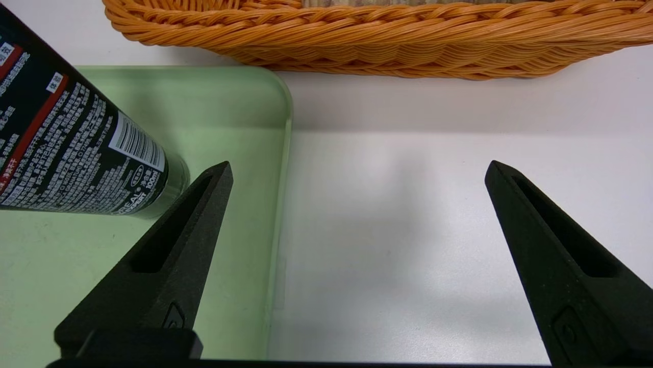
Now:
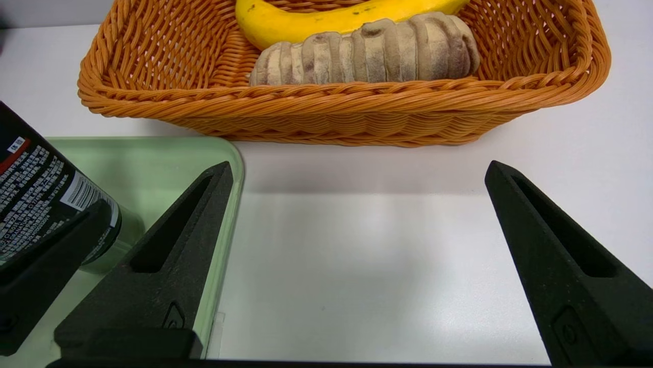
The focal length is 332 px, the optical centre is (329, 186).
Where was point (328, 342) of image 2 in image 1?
[395, 287]
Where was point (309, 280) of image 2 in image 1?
[371, 225]
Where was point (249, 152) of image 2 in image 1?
[294, 83]
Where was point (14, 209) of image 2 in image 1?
[64, 158]
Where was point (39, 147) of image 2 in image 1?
[78, 84]
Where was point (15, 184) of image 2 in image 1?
[61, 129]
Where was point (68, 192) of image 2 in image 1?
[115, 137]
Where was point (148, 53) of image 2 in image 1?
out of view
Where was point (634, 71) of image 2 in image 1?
out of view
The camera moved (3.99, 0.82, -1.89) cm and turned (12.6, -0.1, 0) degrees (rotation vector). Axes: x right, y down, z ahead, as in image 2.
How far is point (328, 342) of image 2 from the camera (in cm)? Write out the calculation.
Same point in image 1: (395, 287)
Lens distortion: small
Corrected for the turn = (395, 287) rotated by (-12.6, 0.1, 0) degrees = (402, 374)
Disparity in x = 402 − 328 = 74 px
Pixels from centre = 402 − 329 = 73 px
Depth = (focal length × move right − pixels from centre × move ahead) / disparity = (332 × 3.99 − 73 × (-1.89)) / 74 = (1324.68 − (-137.97)) / 74 = 1462.65 / 74 = 19.8 cm
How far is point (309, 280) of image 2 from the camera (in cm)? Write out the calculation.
Same point in image 1: (371, 225)
Lens distortion: small
Corrected for the turn = (371, 225) rotated by (-12.6, 0.1, 0) degrees = (374, 302)
Disparity in x = 374 − 309 = 65 px
Pixels from centre = 374 − 329 = 45 px
Depth = (focal length × move right − pixels from centre × move ahead) / disparity = (332 × 3.99 − 45 × (-1.89)) / 65 = (1324.68 − (-85.05)) / 65 = 1409.73 / 65 = 21.7 cm
